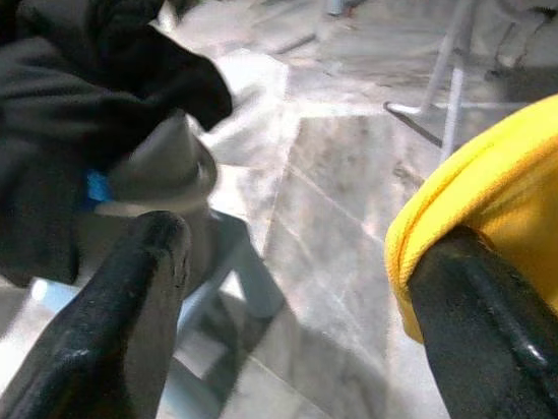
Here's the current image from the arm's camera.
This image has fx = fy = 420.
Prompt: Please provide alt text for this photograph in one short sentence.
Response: A gripper's black fingers reach over a tiled floor, with yellow fabric at the right and dark fabric at the upper left.

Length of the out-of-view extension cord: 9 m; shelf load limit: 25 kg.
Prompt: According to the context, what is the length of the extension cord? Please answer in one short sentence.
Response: The extension cord is 9 m long.

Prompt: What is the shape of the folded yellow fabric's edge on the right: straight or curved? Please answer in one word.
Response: Curved

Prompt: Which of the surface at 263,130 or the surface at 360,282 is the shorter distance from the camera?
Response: the surface at 360,282

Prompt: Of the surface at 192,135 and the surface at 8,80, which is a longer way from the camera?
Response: the surface at 192,135

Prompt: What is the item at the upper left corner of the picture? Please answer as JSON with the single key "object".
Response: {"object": "dark fabric"}

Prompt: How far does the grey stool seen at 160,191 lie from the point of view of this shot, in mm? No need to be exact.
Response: 449 mm

